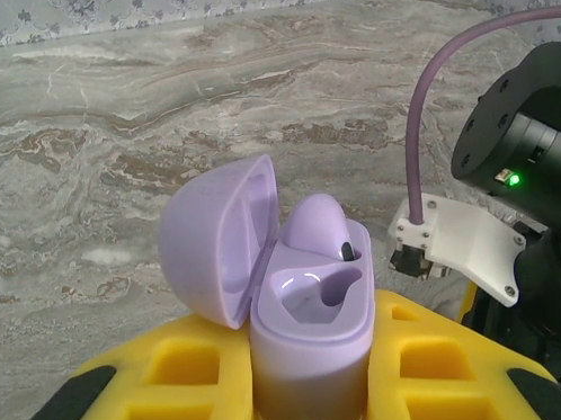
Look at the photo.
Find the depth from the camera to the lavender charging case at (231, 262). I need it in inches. 2.8 in
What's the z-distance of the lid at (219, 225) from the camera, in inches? 2.7 in
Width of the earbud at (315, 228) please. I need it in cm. 1.2 cm
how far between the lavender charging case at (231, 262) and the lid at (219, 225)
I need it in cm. 0.8 cm
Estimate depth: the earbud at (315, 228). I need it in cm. 8.6 cm
